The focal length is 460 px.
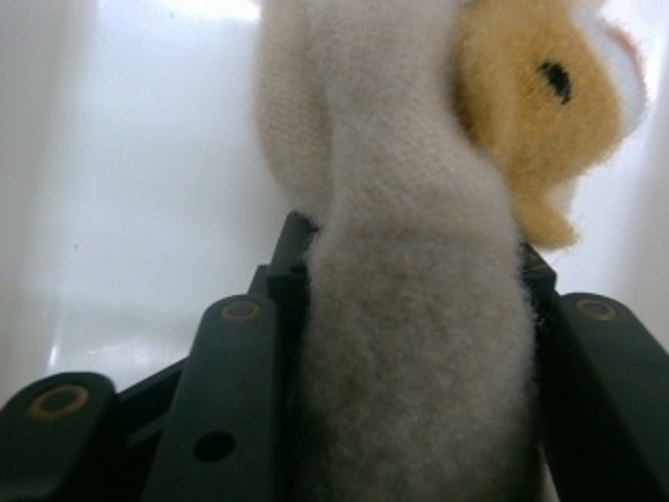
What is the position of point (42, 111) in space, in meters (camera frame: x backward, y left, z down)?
(-0.123, 0.076, -0.036)

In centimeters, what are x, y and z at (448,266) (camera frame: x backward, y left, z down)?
(-7.0, -1.8, 0.2)

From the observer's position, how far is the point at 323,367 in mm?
73

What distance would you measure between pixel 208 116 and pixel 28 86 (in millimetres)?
45

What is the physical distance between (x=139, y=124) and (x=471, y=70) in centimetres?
9.2

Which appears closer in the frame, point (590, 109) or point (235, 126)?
point (590, 109)

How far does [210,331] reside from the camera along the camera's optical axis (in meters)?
0.073

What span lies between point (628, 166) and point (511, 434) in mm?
139

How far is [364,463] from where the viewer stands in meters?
0.066

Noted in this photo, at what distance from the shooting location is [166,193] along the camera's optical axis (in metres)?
0.131

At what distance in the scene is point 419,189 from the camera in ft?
0.239

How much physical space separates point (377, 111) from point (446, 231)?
0.023 m

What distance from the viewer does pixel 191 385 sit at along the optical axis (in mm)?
62

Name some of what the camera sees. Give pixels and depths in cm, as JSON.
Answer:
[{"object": "cream-and-orange plush toy", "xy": [408, 314], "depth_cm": 6.9}]

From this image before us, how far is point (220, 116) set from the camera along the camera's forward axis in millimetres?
132

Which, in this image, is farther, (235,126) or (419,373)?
(235,126)

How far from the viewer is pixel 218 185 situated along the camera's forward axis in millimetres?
133

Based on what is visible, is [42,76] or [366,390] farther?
[42,76]
